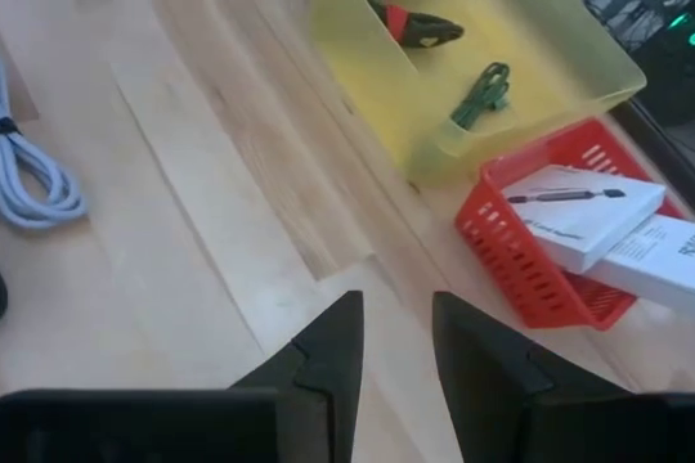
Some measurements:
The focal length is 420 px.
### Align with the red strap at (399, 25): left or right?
Right.

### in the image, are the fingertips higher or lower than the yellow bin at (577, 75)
Lower.

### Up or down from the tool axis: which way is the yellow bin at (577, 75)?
Up.

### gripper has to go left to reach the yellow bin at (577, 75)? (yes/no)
No.

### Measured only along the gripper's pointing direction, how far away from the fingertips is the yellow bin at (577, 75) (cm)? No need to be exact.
35 centimetres.

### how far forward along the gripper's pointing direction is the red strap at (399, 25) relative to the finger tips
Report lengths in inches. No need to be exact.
11 inches.

